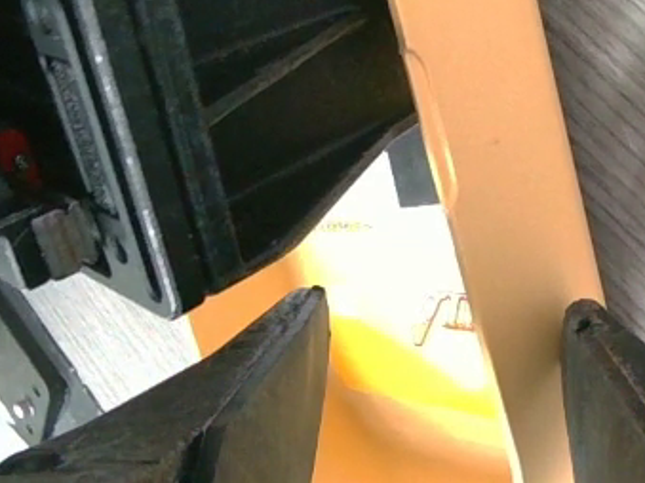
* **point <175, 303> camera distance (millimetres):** 108
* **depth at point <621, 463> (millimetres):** 90
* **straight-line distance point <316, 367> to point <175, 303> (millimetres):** 38
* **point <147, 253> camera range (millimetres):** 107
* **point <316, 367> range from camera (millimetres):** 138
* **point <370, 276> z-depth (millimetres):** 207
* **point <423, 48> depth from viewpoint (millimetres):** 127
